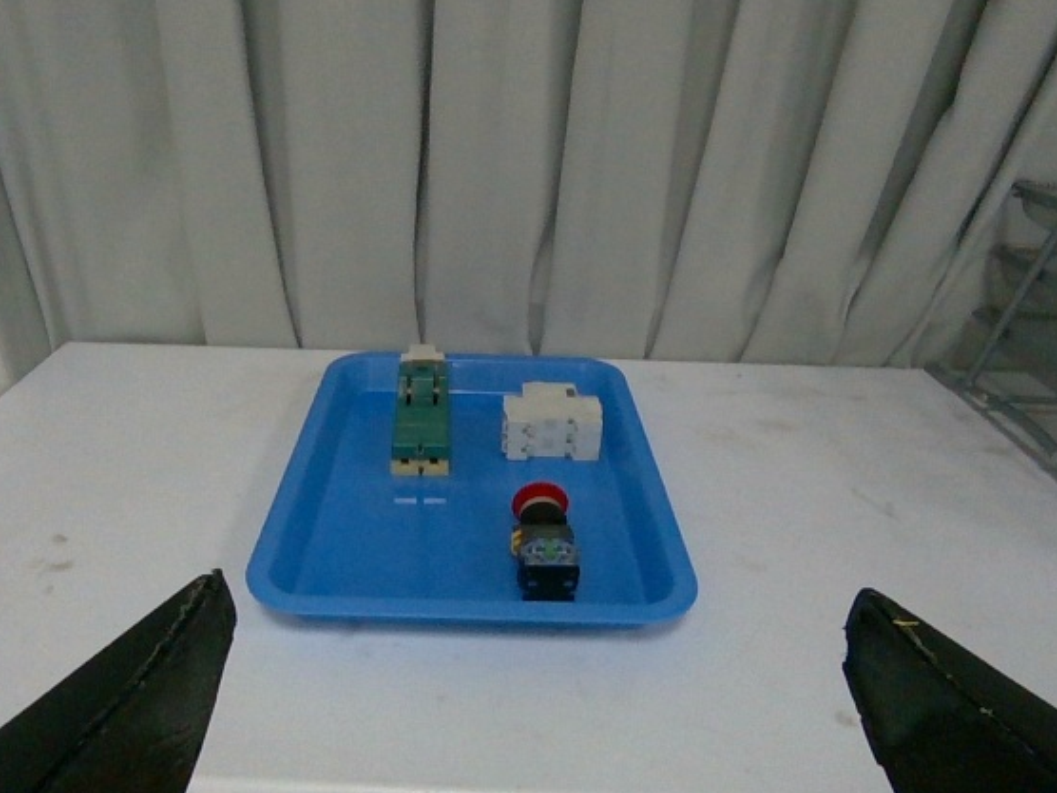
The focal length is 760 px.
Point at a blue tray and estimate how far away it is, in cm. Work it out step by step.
Pixel: (360, 542)
Edge pixels: (280, 485), (664, 494)
Apparent span = √((664 - 280)² + (494 - 485)²) = 384 px
Actual span ≈ 26.0 cm
Depth = focal length · actual span / apparent span = 760 · 26.0 / 384 = 51.5 cm
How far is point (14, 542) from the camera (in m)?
0.51
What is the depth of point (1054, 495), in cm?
58.5
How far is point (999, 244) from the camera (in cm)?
67.2
